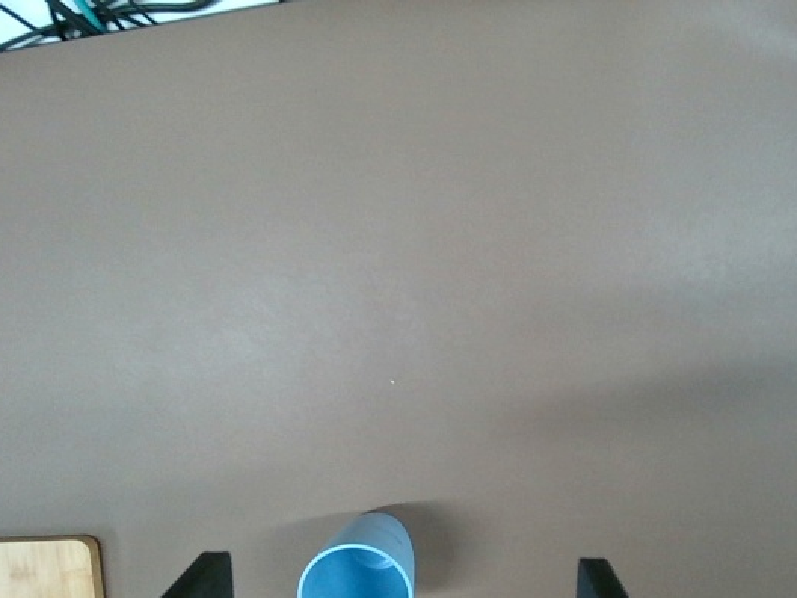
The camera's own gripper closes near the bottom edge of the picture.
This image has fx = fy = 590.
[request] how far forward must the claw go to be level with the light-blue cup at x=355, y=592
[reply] 29.6 cm ahead.
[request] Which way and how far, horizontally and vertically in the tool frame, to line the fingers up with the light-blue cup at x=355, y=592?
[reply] You'd move 6.1 cm to the left and 14.5 cm down.
